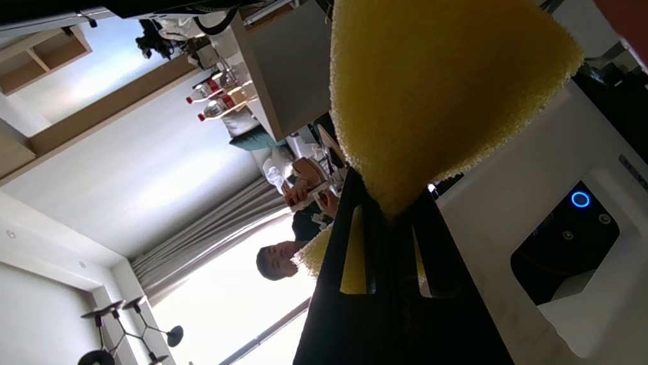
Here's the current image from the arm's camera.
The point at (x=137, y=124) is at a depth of 358.6 centimetres.
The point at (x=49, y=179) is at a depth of 348.6 centimetres.
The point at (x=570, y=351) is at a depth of 18.5 centimetres.
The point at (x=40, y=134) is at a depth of 336.4 centimetres.
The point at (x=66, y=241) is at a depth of 400.5 centimetres.
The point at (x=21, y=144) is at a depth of 309.9 centimetres.
